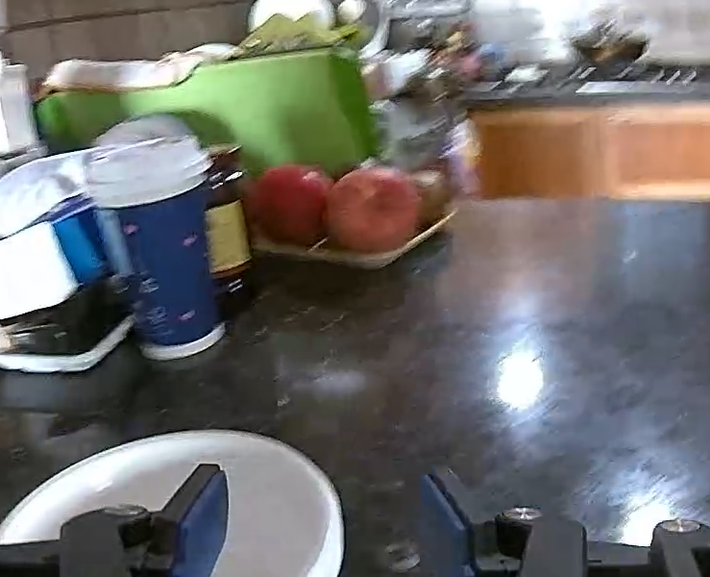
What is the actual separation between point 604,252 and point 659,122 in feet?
7.144

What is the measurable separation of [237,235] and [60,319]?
0.157 metres

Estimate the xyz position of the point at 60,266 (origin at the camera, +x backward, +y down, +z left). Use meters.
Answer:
(-0.497, -0.017, 0.217)

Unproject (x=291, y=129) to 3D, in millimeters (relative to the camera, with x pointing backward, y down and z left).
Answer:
(-810, -183, 72)

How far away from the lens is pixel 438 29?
2944mm

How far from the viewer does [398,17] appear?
9.974 feet

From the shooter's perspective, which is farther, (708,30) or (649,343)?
(708,30)

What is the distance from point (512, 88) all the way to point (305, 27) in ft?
3.340

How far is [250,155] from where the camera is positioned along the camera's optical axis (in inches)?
33.20

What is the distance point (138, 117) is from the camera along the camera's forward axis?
794 millimetres

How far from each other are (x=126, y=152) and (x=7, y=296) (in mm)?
154

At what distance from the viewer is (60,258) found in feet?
1.625

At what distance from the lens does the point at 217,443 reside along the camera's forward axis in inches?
11.32

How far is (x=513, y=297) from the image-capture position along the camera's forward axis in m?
0.553

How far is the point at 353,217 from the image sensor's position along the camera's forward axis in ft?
2.027

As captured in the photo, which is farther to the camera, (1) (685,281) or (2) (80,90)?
(2) (80,90)

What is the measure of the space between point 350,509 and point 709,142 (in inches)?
103.12

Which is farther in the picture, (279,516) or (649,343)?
(649,343)

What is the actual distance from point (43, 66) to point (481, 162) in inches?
72.28

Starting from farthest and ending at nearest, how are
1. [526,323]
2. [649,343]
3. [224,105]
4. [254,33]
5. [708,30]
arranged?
[708,30] > [254,33] > [224,105] > [526,323] > [649,343]

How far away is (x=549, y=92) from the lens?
2.603 metres

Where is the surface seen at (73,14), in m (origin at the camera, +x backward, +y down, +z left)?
(-1.343, -0.577, 0.583)

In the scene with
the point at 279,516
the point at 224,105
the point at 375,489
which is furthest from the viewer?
the point at 224,105
